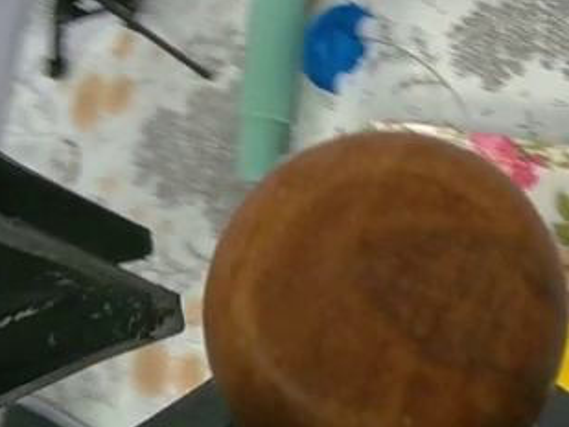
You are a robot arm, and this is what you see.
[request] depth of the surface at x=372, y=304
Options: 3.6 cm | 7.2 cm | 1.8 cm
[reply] 7.2 cm
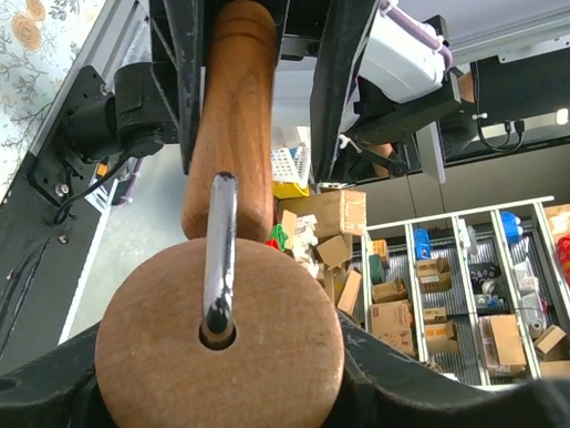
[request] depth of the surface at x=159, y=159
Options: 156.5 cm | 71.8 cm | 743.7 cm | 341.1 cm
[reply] 71.8 cm
